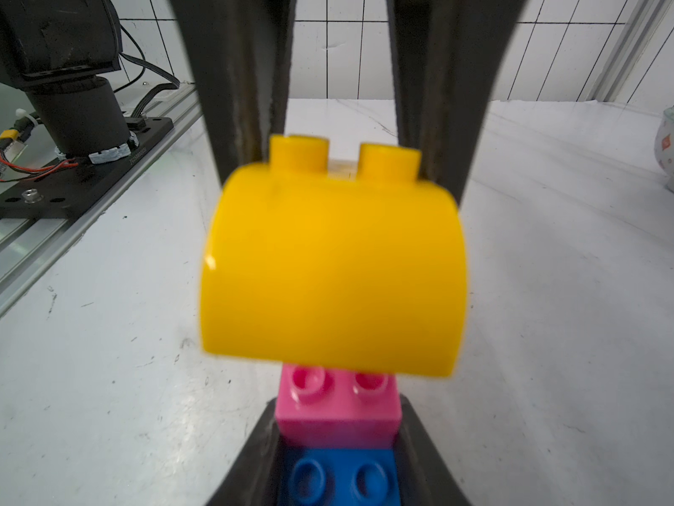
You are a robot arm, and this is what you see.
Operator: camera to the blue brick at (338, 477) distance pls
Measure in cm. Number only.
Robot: 7.3
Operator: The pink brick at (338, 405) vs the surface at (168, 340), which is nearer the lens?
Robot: pink brick at (338, 405)
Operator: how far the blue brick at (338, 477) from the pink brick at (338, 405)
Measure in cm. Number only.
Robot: 1.9
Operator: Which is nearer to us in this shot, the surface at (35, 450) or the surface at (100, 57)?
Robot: surface at (35, 450)
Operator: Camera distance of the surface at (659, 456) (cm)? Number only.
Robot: 11.6
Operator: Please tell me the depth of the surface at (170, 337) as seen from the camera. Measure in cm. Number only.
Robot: 15.1
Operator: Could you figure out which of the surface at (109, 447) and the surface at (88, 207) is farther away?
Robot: surface at (88, 207)
